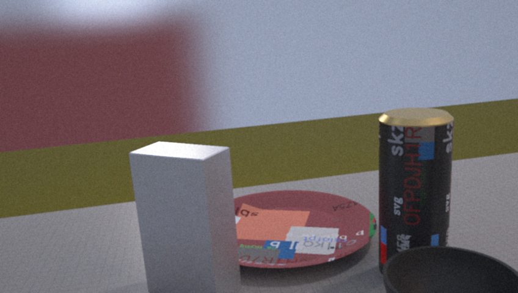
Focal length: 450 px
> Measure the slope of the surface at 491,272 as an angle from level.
around 76°
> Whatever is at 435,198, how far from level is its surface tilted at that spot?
around 90°
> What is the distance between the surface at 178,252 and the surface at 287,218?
around 171 mm
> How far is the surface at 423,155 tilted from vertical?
around 0°
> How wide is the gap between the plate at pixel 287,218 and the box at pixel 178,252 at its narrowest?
around 10 mm
